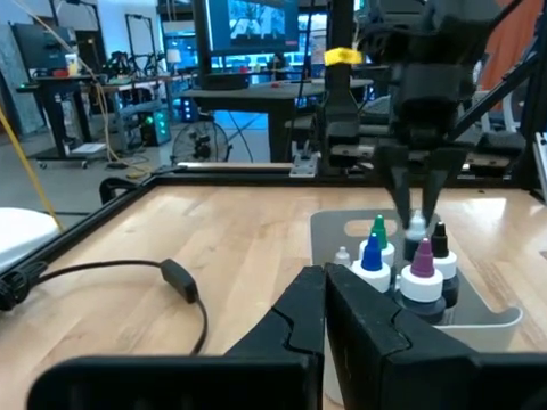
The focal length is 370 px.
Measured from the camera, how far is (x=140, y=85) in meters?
4.426

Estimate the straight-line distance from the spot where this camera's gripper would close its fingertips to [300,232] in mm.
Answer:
438

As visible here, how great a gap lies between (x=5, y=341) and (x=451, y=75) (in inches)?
18.69

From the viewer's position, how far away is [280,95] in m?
1.146

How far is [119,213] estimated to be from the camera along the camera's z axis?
2.130 ft

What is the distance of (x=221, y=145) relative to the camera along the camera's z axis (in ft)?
11.390

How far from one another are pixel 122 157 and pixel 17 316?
3.878 metres

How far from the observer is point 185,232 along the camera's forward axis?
563 millimetres

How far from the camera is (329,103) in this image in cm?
61.7

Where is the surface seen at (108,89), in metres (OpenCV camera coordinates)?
(-1.683, -1.183, 3.828)

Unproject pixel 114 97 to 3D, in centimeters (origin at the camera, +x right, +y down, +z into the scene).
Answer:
(-166.2, -112.6, 391.6)

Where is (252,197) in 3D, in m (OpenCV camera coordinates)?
(-0.039, -0.014, 0.696)

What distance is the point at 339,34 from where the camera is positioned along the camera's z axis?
0.592 metres

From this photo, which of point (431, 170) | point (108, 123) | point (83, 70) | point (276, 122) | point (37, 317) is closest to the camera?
point (431, 170)

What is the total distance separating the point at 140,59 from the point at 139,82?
1.979 feet

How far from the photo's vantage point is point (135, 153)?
416.2 centimetres

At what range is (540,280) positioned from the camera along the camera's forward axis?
0.403 m

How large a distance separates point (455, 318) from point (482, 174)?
174mm

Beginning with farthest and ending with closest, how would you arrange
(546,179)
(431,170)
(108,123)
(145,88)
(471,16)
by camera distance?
(145,88)
(108,123)
(546,179)
(431,170)
(471,16)

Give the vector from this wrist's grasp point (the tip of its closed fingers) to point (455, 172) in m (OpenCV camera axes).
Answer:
(0.156, -0.051, 0.230)

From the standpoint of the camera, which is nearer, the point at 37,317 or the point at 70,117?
the point at 37,317

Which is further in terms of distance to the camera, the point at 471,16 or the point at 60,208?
the point at 60,208

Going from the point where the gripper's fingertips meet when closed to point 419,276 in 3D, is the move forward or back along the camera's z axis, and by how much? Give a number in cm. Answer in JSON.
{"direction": "forward", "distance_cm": 13.4}

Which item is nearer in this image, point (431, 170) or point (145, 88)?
point (431, 170)

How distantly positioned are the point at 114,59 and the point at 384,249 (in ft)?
15.575

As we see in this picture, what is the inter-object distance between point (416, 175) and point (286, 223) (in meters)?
0.260

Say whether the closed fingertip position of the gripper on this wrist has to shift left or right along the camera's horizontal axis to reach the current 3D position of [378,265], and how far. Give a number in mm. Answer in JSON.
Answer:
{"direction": "right", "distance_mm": 60}
